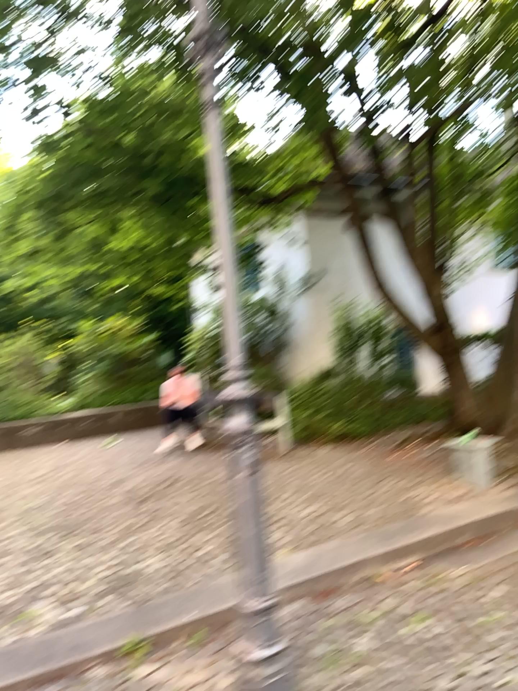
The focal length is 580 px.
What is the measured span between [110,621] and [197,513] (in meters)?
1.78

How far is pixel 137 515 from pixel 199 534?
0.79m

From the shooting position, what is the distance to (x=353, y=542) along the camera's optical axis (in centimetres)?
391

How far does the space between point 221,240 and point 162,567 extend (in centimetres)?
230

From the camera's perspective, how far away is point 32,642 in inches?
106

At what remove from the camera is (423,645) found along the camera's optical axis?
267 centimetres

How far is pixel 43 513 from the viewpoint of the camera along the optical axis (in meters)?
4.98

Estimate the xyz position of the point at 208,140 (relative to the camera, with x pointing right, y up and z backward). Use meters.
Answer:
(-0.19, 0.73, -2.14)

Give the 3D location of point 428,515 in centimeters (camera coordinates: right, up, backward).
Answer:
(131, -136, -442)

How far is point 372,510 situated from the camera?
4582 mm

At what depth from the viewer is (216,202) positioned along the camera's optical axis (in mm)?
2121

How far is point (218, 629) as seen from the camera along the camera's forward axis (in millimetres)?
2879

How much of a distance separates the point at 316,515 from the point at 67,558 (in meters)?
1.84

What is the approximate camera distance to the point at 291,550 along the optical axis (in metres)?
3.80

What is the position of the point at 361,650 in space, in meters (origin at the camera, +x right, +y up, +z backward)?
(0.47, -1.42, -2.63)

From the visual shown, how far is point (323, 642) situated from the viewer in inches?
107
